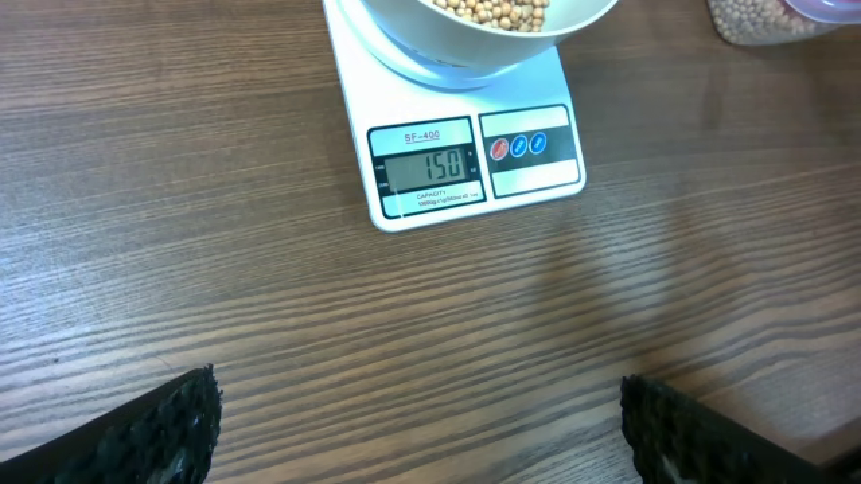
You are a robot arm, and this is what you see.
<question>lateral delta fingertips to the scale @ [424, 164]</question>
<answer>5 mm left</answer>
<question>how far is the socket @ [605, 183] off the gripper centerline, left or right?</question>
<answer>No socket in view, so I can't say.</answer>
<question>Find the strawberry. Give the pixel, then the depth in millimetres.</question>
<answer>I can't tell, because I don't see any strawberry.</answer>
